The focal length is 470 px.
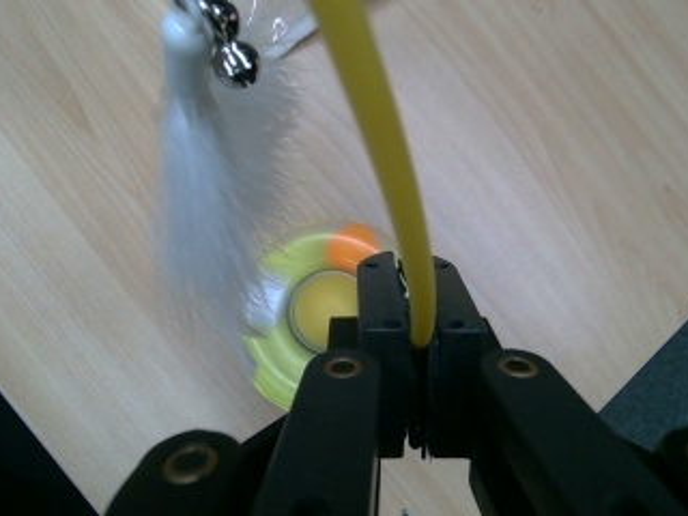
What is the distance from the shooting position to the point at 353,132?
0.987ft

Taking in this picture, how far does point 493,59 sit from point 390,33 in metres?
0.07

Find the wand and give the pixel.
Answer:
(390, 138)

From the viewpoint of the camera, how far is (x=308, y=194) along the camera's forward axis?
29.4cm

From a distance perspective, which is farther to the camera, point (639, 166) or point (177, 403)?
point (639, 166)

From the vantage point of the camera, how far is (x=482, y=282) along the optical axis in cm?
29.9

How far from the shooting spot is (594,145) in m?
0.32

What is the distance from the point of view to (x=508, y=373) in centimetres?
7.3

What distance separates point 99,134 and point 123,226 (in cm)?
5.8

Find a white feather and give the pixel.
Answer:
[205, 216]

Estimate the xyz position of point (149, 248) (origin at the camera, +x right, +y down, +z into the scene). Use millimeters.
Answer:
(-114, -6, 280)

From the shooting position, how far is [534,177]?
12.26 inches

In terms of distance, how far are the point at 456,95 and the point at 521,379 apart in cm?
27.9

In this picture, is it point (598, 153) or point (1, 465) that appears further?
point (598, 153)

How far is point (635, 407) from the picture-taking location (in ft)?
3.29

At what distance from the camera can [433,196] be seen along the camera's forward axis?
30.2 centimetres

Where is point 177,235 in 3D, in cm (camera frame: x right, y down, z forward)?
(-9.9, -1.4, 28.3)

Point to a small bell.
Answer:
(233, 65)

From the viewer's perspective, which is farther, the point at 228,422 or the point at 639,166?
the point at 639,166
